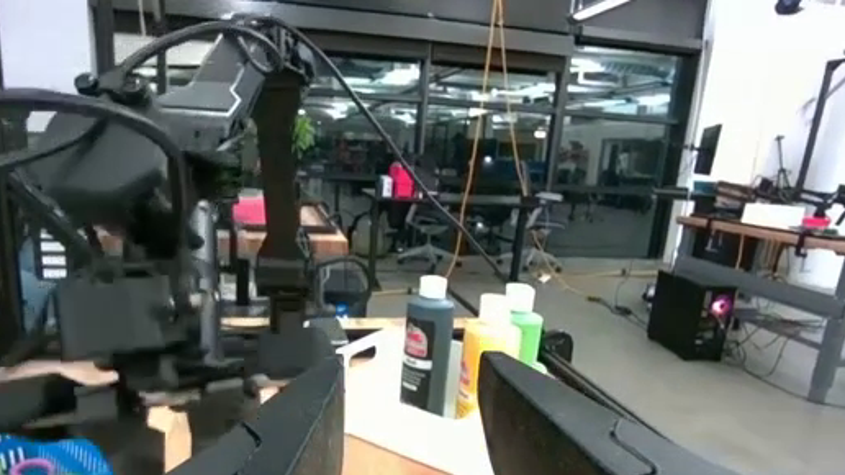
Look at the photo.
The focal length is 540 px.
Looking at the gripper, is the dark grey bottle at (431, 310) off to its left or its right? Pretty sure it's right.
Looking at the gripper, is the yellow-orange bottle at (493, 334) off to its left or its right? Pretty sure it's right.
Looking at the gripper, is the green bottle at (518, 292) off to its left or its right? Pretty sure it's right.
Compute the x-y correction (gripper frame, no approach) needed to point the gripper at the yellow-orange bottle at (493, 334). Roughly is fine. Move 9 centimetres to the right and 14 centimetres down.
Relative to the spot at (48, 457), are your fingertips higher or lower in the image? The fingertips are higher in the image.
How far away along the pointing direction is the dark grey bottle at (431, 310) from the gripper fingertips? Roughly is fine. Estimated 40 centimetres.
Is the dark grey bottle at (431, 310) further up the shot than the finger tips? Yes.
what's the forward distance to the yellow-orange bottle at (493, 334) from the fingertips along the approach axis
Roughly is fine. 32 centimetres or so.
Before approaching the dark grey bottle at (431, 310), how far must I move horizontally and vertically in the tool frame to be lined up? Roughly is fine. In the tool frame, pointing the fingers straight at the dark grey bottle at (431, 310) calls for a shift of 5 centimetres to the right and 15 centimetres down.
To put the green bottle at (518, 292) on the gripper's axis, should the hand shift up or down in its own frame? To aim directly at the green bottle at (518, 292), the end effector must shift, in its own frame, down.
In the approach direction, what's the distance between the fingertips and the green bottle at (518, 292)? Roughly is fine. 39 centimetres from the fingertips.
